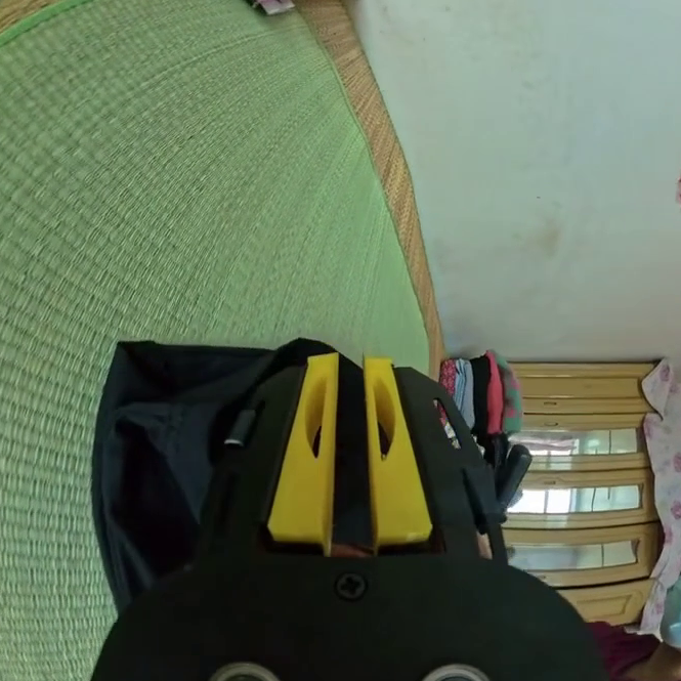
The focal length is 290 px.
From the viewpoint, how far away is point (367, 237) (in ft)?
1.646

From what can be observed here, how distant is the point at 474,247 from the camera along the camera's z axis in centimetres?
102.8

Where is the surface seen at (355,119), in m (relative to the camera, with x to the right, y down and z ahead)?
(0.025, -0.414, 0.452)

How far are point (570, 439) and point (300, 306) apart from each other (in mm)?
2023

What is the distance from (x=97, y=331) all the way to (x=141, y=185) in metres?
0.092

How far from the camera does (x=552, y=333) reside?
1414 millimetres

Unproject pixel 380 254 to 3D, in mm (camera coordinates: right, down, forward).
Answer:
(80, -175, 570)

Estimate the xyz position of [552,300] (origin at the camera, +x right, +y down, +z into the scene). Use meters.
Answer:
(1.026, -0.218, 1.170)

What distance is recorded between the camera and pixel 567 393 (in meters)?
1.536

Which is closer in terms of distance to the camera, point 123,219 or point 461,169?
point 123,219

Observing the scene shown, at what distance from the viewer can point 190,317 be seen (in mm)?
181

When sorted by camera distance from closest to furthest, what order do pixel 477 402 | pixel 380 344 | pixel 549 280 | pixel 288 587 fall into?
pixel 288 587, pixel 380 344, pixel 549 280, pixel 477 402

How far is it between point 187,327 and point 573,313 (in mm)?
1674

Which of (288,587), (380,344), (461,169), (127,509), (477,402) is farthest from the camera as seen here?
(477,402)

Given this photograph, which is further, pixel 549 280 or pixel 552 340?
pixel 552 340

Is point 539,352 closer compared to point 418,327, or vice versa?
point 418,327

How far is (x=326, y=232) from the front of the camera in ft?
1.193

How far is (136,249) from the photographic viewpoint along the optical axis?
0.142m

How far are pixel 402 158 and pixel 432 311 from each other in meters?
0.684

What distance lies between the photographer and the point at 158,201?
0.153 metres

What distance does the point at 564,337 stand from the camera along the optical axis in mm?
1414

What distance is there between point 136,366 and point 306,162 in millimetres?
301
